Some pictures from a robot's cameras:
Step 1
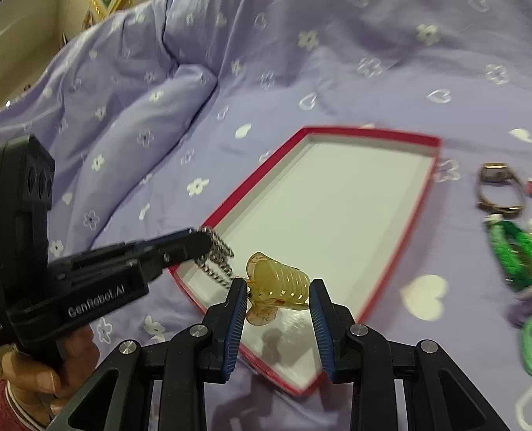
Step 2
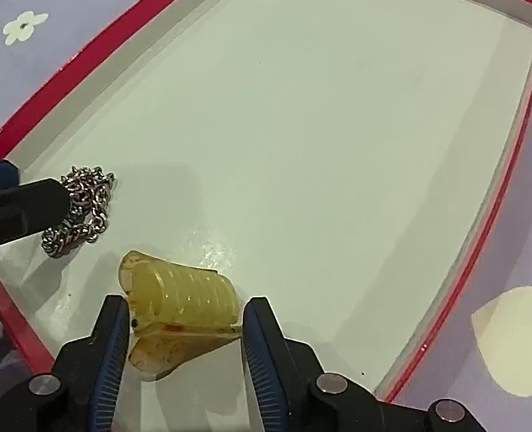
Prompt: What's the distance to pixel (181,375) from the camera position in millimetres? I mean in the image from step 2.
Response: Around 132 mm

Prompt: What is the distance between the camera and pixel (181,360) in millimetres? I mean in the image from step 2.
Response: Around 129 mm

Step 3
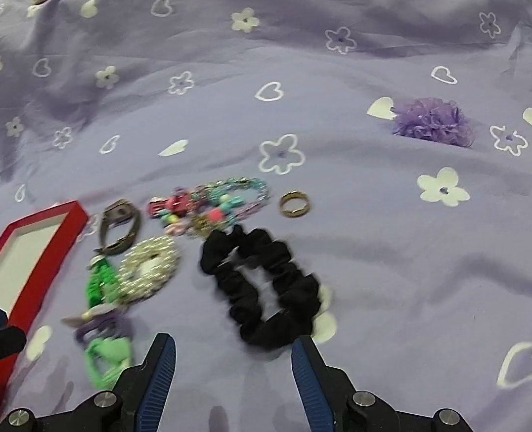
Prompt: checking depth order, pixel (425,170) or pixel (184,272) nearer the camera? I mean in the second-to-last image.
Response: Pixel (184,272)

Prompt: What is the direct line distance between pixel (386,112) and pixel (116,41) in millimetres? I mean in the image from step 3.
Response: Around 438 mm

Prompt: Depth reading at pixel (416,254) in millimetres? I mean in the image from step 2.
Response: Around 140 mm

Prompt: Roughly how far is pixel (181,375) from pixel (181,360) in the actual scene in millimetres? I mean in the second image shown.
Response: Around 8 mm

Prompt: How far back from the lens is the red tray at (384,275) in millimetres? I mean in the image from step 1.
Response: Around 150 mm

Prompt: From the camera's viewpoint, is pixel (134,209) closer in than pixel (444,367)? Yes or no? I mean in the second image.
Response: No

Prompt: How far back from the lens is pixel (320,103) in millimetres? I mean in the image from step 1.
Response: Around 391 mm

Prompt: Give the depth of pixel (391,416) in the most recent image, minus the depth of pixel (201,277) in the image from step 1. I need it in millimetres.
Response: -203 mm

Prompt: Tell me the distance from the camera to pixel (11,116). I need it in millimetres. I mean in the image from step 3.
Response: Around 433 mm

